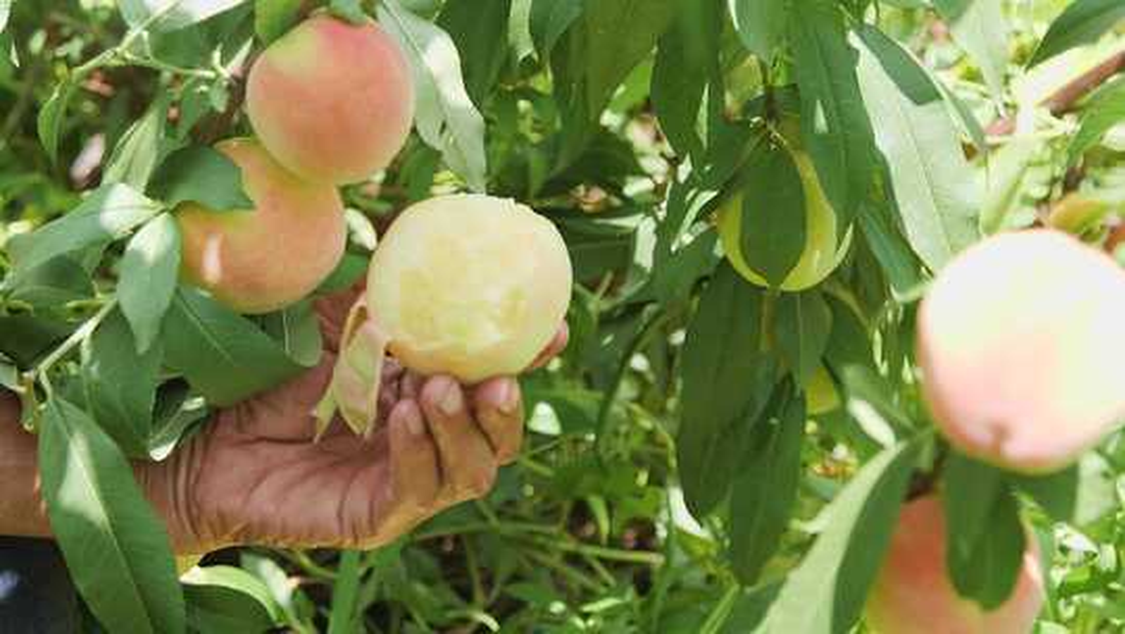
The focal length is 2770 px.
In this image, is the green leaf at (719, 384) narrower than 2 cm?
no
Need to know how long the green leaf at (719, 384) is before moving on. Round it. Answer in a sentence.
At full length, the green leaf at (719, 384) measures close to 10 cm.
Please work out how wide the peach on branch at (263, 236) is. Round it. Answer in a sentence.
A grasp on the peach on branch at (263, 236) requires a jaw opening of about 7 cm.
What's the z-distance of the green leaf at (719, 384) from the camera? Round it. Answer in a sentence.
From where the picture was taken, the green leaf at (719, 384) is about 116 cm away.
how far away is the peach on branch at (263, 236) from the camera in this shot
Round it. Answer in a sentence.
The peach on branch at (263, 236) sits 105 cm from the camera.
